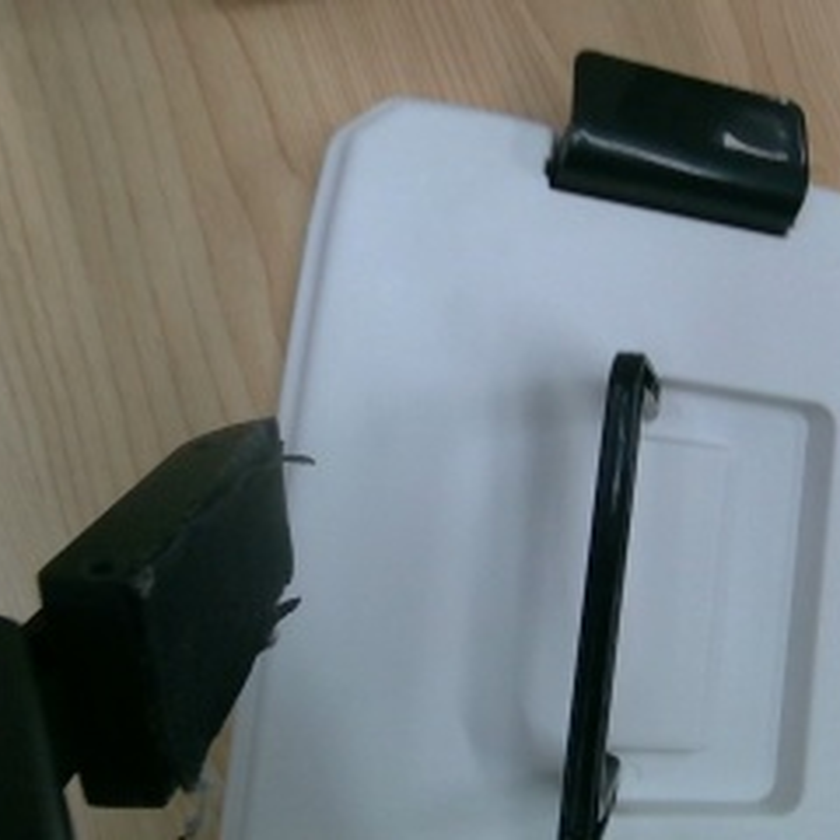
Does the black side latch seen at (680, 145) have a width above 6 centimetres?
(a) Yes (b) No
b

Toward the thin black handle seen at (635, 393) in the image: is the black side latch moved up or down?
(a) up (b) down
b

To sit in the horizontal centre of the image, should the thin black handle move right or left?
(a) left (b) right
a

